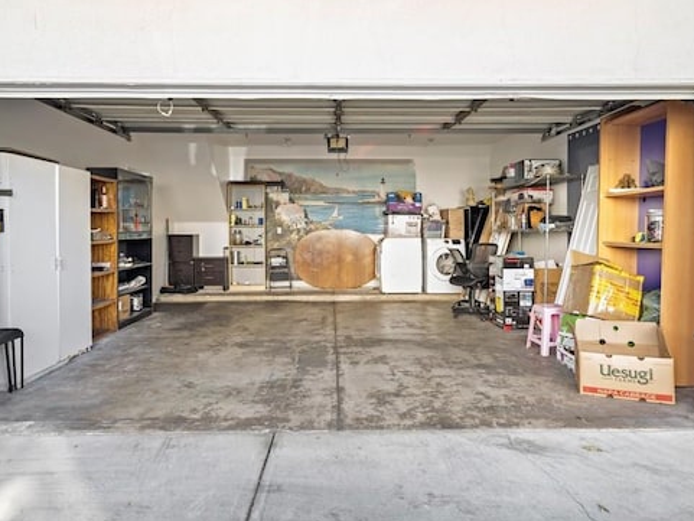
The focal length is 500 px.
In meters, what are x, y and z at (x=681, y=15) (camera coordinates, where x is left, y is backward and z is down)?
(-1.93, -2.93, -1.42)

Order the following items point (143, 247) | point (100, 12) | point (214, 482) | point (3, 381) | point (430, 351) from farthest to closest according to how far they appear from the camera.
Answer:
1. point (143, 247)
2. point (430, 351)
3. point (3, 381)
4. point (100, 12)
5. point (214, 482)

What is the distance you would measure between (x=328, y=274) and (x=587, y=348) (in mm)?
6036

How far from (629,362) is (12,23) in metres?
4.42

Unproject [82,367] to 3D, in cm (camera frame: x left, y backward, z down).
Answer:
(231, -431, 94)

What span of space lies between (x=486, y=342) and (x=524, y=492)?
3.16 m

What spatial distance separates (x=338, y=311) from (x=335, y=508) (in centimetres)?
539

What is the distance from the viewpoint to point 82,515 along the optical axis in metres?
2.03

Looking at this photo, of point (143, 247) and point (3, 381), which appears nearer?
point (3, 381)

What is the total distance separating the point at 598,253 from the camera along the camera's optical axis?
484cm

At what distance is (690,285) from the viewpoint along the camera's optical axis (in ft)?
12.6

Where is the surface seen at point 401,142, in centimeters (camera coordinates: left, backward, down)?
(-97, -892, -211)

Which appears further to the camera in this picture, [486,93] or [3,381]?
[3,381]

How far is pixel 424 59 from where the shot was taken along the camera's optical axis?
289 cm

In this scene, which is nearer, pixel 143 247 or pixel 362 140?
pixel 143 247

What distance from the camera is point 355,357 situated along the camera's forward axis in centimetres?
473

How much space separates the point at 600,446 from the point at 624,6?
8.17 feet

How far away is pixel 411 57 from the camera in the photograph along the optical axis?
114 inches

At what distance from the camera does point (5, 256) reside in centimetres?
367

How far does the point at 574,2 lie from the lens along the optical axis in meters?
2.91

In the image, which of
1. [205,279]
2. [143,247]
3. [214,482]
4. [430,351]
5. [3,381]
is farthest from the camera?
[205,279]

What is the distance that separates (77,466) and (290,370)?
6.63 feet

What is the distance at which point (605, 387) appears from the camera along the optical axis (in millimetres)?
3549
